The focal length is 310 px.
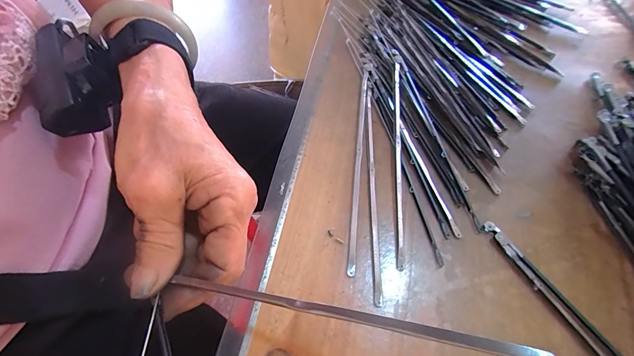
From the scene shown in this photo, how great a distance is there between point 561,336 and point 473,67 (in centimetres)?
21.7

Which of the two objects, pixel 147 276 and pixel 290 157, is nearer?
pixel 147 276

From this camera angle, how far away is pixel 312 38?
89.5cm

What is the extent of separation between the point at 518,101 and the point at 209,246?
0.268 metres

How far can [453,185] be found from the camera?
0.732 ft

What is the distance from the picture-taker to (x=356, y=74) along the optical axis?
28.5 cm

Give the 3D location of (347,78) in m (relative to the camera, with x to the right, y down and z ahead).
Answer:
(0.028, -0.091, 0.285)

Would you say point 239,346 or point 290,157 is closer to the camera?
point 239,346

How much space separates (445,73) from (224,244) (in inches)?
9.35

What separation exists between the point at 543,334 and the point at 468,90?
0.617 feet

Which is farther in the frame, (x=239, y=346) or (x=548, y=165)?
(x=548, y=165)

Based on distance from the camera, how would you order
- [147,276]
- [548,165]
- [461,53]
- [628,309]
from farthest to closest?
[461,53] → [548,165] → [628,309] → [147,276]

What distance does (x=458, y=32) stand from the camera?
303mm

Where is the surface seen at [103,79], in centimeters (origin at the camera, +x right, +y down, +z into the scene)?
(-13.9, -6.4, 20.1)

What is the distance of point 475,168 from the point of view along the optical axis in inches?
9.20

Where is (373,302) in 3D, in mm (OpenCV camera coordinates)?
(34, 75, 187)

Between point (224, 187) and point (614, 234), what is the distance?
0.253m

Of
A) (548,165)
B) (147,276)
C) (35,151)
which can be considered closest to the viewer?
(147,276)

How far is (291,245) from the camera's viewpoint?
20.8 cm

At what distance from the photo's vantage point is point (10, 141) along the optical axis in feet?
0.677

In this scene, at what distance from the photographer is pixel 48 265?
0.215 meters

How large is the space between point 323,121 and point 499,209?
14.7 cm

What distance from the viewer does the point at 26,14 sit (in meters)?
0.199
